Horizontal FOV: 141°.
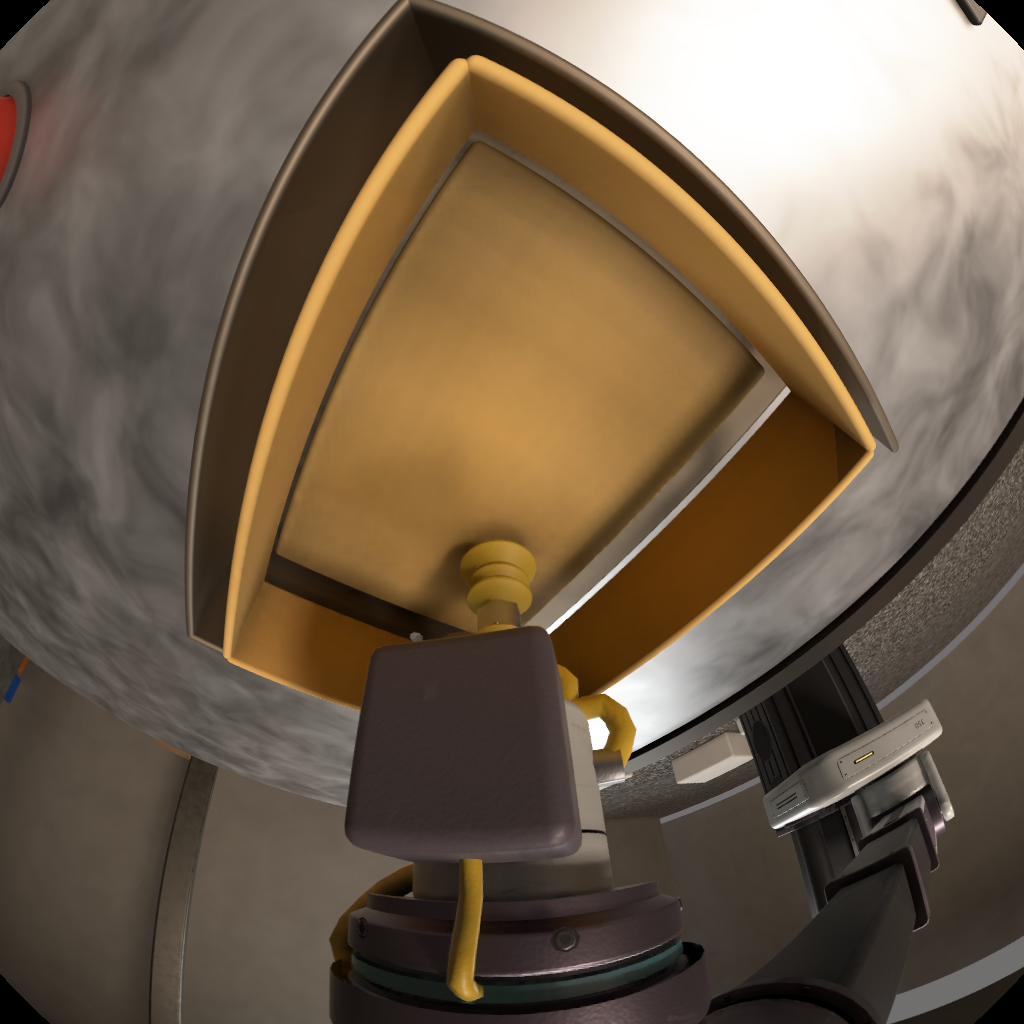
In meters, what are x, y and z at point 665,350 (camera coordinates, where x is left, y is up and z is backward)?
(-0.042, 0.044, -0.103)

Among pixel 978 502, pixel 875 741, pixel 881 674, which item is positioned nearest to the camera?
pixel 978 502

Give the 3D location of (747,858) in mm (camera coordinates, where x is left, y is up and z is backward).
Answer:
(-3328, -4897, -3736)

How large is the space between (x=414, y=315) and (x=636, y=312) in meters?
0.057

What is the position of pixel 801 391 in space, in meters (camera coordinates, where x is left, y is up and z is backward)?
(-0.072, 0.030, -0.083)

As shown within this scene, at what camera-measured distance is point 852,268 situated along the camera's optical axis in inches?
3.62

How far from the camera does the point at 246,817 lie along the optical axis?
2.285 meters

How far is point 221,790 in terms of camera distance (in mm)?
2317

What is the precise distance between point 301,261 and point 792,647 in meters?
0.324

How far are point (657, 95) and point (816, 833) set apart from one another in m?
0.991

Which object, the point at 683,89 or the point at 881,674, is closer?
the point at 683,89

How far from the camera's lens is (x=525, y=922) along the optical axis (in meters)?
0.037

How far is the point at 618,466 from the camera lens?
125 mm

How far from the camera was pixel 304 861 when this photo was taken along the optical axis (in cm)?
228.6

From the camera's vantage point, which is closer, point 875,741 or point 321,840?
point 875,741

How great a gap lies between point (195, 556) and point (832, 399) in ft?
0.499

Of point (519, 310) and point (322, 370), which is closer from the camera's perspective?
point (322, 370)

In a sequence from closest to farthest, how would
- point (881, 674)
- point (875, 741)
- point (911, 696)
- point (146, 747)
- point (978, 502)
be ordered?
point (978, 502) → point (875, 741) → point (146, 747) → point (881, 674) → point (911, 696)

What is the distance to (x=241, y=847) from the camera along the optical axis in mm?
2059

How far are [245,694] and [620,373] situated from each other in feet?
1.003

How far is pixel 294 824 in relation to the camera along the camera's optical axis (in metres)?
2.496

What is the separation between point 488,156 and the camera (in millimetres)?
71

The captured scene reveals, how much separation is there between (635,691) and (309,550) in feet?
0.686
